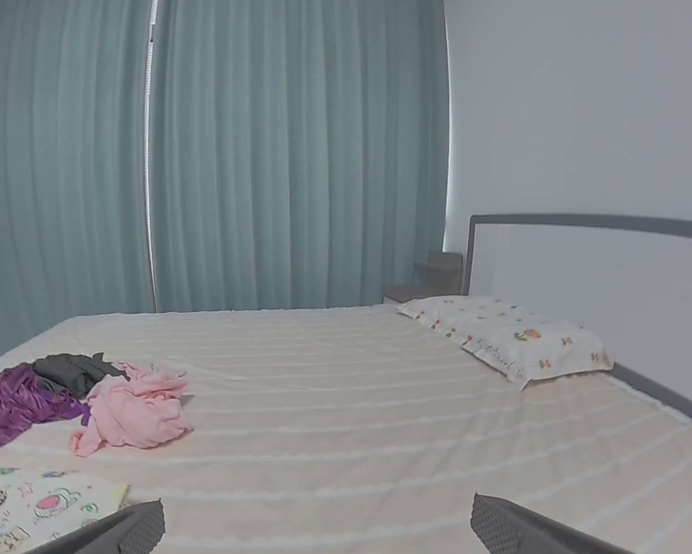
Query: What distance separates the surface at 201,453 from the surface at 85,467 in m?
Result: 0.19m
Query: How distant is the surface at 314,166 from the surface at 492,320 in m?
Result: 1.19m
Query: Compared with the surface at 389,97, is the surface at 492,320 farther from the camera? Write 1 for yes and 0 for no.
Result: 0
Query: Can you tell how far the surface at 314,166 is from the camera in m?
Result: 1.72m
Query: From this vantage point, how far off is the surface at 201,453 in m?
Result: 0.43m
